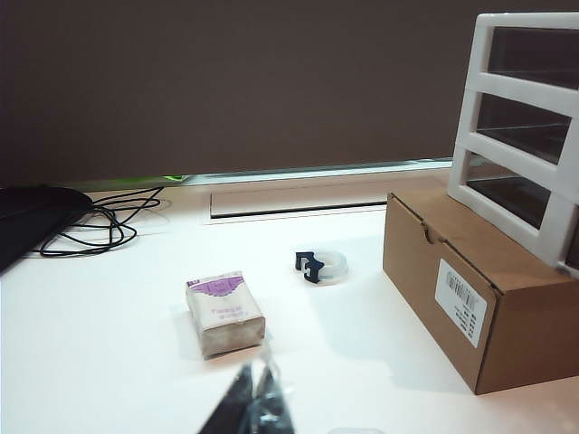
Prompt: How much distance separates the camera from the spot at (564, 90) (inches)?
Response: 10.4 inches

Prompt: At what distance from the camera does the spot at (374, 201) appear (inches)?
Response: 24.6 inches

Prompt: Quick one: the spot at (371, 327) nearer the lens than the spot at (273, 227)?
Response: yes

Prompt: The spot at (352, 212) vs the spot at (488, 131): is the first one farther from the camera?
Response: yes

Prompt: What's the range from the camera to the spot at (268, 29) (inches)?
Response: 24.0 inches

